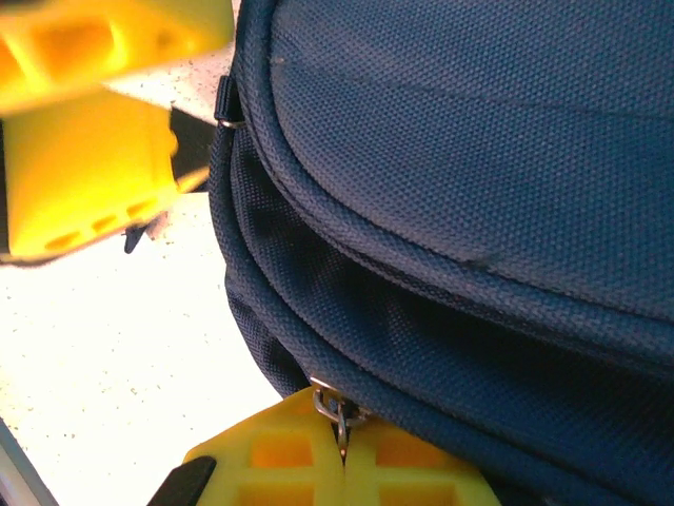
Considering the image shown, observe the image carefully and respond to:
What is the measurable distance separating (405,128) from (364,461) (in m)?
0.051

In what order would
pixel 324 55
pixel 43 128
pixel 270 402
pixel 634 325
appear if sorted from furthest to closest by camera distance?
pixel 270 402 > pixel 43 128 > pixel 324 55 > pixel 634 325

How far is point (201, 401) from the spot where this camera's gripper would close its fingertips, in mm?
158

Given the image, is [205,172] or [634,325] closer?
[634,325]

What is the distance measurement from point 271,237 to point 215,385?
0.174m

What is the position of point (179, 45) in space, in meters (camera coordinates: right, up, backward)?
(-0.027, 0.035, -0.068)

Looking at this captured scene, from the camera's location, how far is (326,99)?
0.216 feet

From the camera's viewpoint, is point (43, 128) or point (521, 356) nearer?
point (521, 356)

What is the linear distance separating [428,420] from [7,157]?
0.405 feet

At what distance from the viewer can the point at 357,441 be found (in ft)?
0.220

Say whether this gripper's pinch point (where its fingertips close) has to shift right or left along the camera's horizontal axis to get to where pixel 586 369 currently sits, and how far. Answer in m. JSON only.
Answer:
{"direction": "right", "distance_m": 0.034}

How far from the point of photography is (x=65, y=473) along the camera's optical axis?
0.247m

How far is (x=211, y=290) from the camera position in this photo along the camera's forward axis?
22.9 centimetres

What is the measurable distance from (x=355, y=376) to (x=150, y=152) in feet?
0.310

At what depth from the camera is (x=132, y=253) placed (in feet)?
0.814

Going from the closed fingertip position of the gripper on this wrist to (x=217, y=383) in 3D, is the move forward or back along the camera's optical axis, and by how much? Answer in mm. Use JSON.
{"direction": "forward", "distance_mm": 130}

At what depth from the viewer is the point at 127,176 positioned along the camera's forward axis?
0.117 m

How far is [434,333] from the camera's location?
0.214 ft

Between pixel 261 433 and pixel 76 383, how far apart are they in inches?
9.42

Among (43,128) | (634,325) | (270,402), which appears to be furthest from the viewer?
(270,402)

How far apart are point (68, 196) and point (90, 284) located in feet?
0.555

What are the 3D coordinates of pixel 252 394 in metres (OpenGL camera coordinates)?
(-0.045, -0.072, -0.215)

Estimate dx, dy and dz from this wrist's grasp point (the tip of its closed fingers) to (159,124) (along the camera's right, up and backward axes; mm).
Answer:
(-55, 74, -30)

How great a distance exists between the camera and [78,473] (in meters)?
0.244

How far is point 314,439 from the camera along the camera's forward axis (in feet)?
0.226

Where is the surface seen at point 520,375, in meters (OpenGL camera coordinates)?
(0.027, -0.017, -0.060)
